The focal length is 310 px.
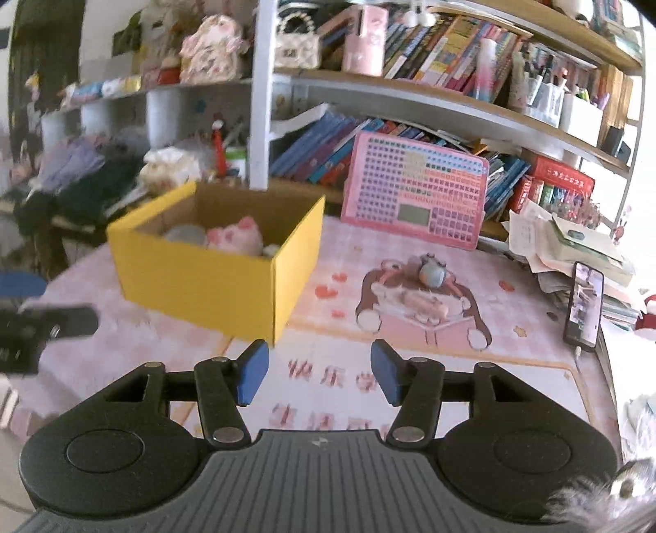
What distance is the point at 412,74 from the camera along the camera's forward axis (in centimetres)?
56.7

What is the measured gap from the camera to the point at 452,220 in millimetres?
626

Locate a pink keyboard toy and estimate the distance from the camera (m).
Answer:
[418, 193], 0.632 m

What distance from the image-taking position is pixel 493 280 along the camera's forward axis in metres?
0.529

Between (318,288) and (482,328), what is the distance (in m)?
0.260

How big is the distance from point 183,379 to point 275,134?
71.8cm

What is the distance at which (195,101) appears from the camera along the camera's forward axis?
917 millimetres

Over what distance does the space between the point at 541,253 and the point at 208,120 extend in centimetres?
107.0

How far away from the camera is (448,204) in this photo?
62.3cm

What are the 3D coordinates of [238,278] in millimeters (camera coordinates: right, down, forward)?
(-80, 5, 305)

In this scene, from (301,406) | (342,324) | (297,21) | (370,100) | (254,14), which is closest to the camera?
(301,406)

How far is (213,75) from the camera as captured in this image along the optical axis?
585mm

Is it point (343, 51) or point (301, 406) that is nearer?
point (301, 406)

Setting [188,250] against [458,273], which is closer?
[188,250]

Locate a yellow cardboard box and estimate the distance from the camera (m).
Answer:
(205, 283), 0.321 m

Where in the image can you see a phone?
(584, 308)

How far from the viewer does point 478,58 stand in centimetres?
48.2

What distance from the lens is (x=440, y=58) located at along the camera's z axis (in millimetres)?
527

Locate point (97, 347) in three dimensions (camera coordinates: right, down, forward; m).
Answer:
(-0.277, 0.093, 0.304)

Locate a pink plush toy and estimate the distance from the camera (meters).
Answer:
(238, 238), 0.419 meters

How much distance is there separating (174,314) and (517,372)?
0.465 metres
